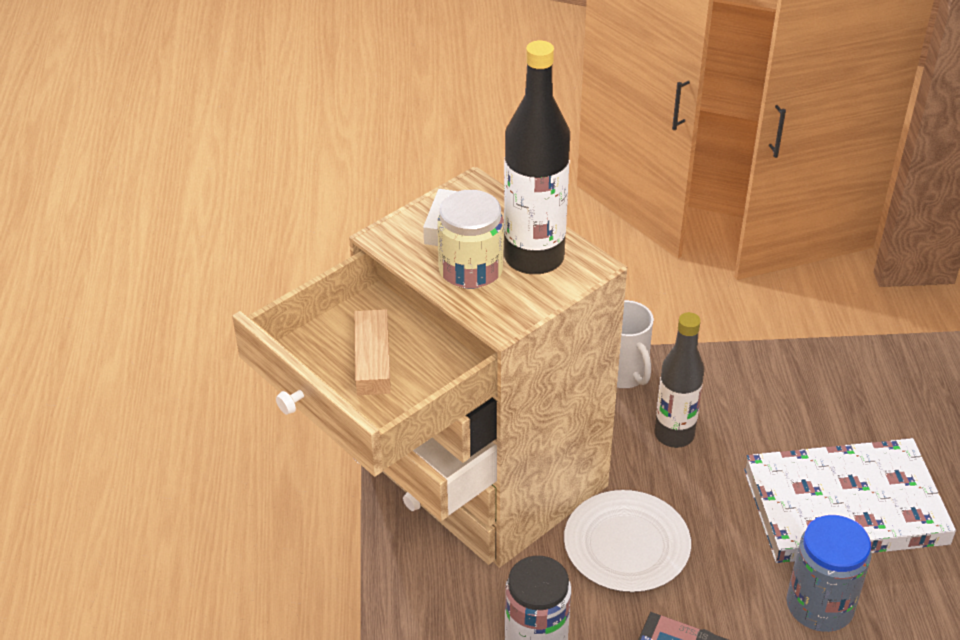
Estimate the true distance between the jar near (829, 573) and the book near (851, 489).

0.25 m

How far back from the lens is the block near (372, 352)?

1.74 m

Checking: how far is the jar near (829, 573) from my camera right now?

1.78 m

The block near (372, 352) and the point at (130, 512): distance?

1.34 m

Could you work out the distance between the plate near (627, 540) and the point at (80, 206)?

2.12 m

Between the point at (830, 510) and the point at (535, 516), how far is it?

0.41 m

Distance of the book near (851, 489) from the lens?

2.00 m

